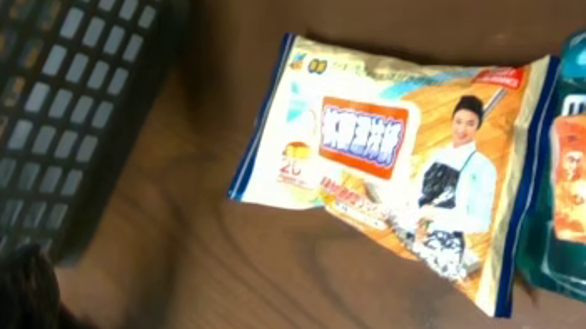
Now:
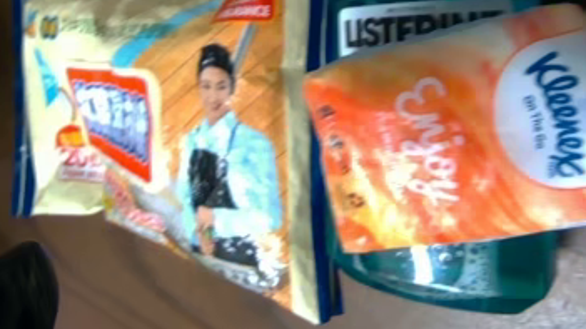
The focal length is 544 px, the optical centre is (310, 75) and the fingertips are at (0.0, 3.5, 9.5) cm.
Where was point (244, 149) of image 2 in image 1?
[475, 169]
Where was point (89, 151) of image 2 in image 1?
[310, 163]
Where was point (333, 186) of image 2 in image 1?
[560, 189]
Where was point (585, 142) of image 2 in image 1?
out of view
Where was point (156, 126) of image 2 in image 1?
[408, 141]
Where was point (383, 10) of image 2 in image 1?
out of view
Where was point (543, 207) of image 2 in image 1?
out of view
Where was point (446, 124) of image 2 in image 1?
out of view
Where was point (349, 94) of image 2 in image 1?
out of view
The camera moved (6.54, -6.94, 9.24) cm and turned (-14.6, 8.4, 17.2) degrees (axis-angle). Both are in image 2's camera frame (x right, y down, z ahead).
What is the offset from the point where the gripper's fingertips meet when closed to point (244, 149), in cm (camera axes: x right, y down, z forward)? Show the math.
Same point in image 1: (475, 169)
Lens distortion: small
Corrected for the turn = (475, 169) rotated by (14.6, -8.4, -17.2) degrees = (391, -9)
Disparity in y = -9 - 149 = -158 px
Pixels from centre = -9 - 75 = -84 px
Depth = (focal length * move down - pixels from centre * move ahead) / disparity = (544 * (-6.94) - (-84) * 9.24) / (-158) = (-3775.36 - (-776.16)) / (-158) = -2999.2 / (-158) = 19.0 cm
Right of the camera = (x - centre x) * depth / focal length = (244 - 310) * 19.0 / 544 = -2.3 cm
Down from the camera = (y - centre y) * depth / focal length = (149 - 75) * 19.0 / 544 = 2.6 cm
Offset = (right, down, depth) - fingertips = (-2.3, 2.6, 19.0) - (0.0, 3.5, 9.5) = (-2.3, -0.9, 9.5) cm
Would the fingertips close on that exact spot? no
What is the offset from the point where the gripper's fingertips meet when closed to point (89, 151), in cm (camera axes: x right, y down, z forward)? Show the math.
Same point in image 1: (310, 163)
Lens distortion: small
Corrected for the turn = (310, 163) rotated by (14.6, -8.4, -17.2) degrees = (236, 34)
Disparity in x = 236 - 89 = 147 px
Pixels from centre = 236 - 310 = -74 px
Depth = (focal length * move right - pixels from centre * move ahead) / disparity = (544 * 6.54 - (-74) * 9.24) / 147 = (3557.76 - (-683.76)) / 147 = 4241.52 / 147 = 28.9 cm
Right of the camera = (x - centre x) * depth / focal length = (89 - 310) * 28.9 / 544 = -11.7 cm
Down from the camera = (y - centre y) * depth / focal length = (151 - 75) * 28.9 / 544 = 4.0 cm
Offset = (right, down, depth) - fingertips = (-11.7, 4.0, 28.9) - (0.0, 3.5, 9.5) = (-11.7, 0.5, 19.4) cm
Would the fingertips close on that exact spot? no
